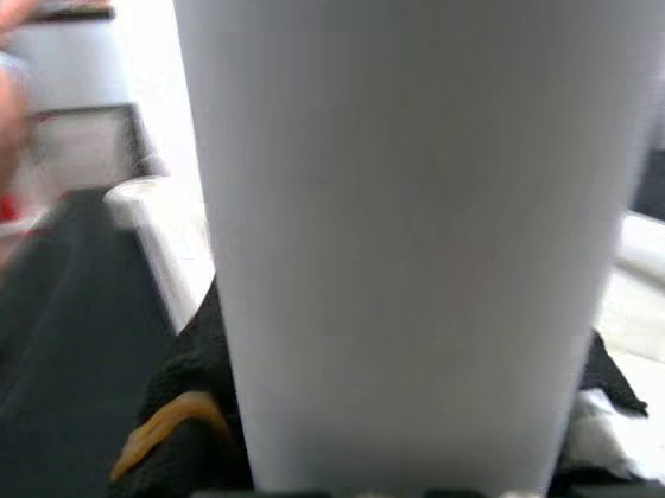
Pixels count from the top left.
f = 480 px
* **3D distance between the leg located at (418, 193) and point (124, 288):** 399 millimeters
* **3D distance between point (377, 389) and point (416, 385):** 5 millimeters
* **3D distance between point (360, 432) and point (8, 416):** 302 millimeters
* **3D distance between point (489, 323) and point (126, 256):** 444 millimeters
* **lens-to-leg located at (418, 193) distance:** 49 millimeters
